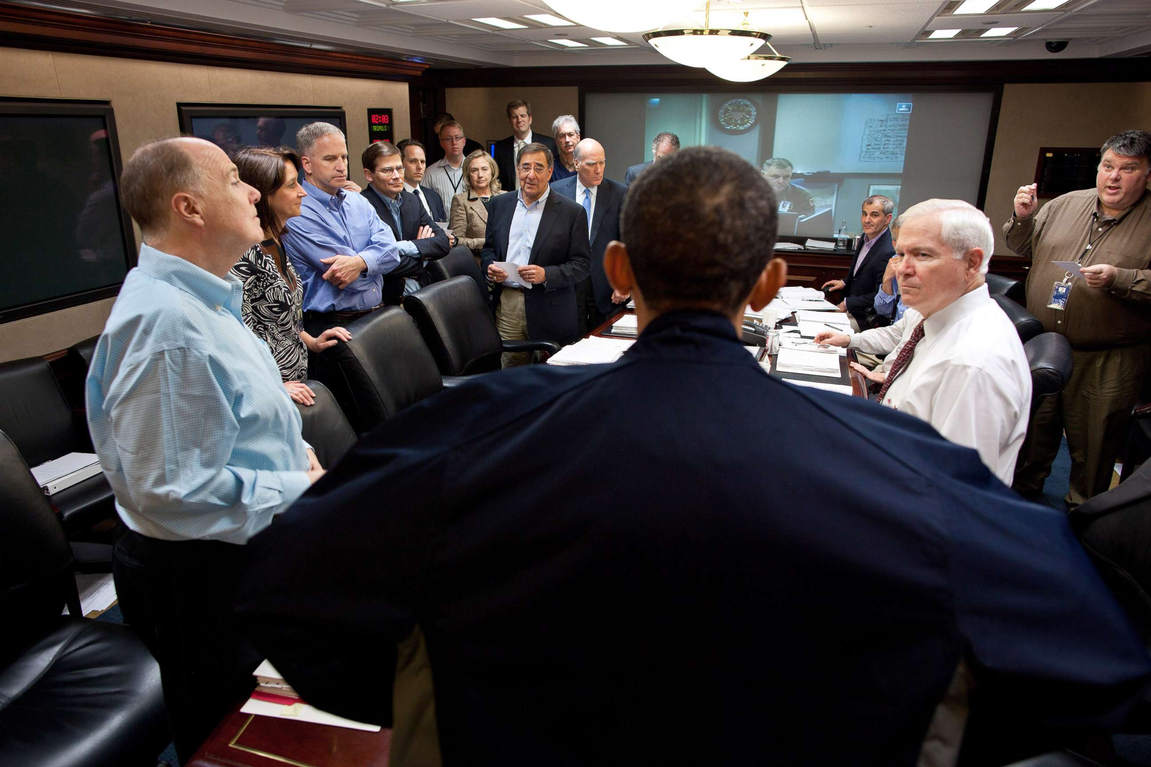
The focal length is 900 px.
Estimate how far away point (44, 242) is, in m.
3.742
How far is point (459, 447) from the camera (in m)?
1.326
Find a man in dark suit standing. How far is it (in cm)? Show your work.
Location: (535, 257)
Endpoints: (526, 362), (535, 144)
Apparent size = √((535 − 526)² + (362 − 144)²) = 218 px
Physical size ≈ 95.5 cm
Depth = focal length × physical size / apparent size = 900 × 95.5 / 218 = 394.3 cm
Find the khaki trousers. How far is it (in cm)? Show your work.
Location: (512, 326)
Endpoints: (509, 287), (514, 366)
Apparent size = √((514 − 509)² + (366 − 287)²) = 79 px
Physical size ≈ 34.6 cm
Depth = focal length × physical size / apparent size = 900 × 34.6 / 79 = 394.2 cm
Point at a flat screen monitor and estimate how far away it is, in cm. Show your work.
Location: (252, 123)
Endpoints: (180, 124), (347, 122)
Apparent size = √((347 − 180)² + (124 − 122)²) = 167 px
Physical size ≈ 90.3 cm
Depth = focal length × physical size / apparent size = 900 × 90.3 / 167 = 486.6 cm
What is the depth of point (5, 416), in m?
2.868
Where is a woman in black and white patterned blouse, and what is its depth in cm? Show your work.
Location: (277, 271)
Endpoints: (261, 147), (296, 400)
Apparent size = √((296 − 261)² + (400 − 147)²) = 255 px
Physical size ≈ 79.2 cm
Depth = focal length × physical size / apparent size = 900 × 79.2 / 255 = 279.5 cm
